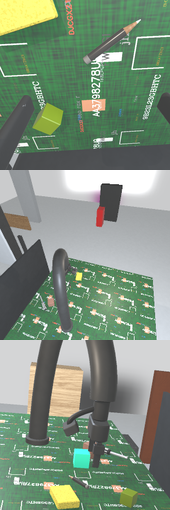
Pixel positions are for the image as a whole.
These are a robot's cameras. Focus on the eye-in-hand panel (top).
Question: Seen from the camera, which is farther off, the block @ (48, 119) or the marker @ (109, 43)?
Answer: The block.

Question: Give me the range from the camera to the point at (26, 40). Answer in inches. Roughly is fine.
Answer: 6 in.

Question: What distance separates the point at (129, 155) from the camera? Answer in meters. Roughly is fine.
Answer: 0.51 m.

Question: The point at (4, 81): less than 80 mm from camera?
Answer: Nope.

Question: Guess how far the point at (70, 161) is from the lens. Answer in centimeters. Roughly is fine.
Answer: 51 cm.

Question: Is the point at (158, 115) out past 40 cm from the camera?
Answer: Nope.

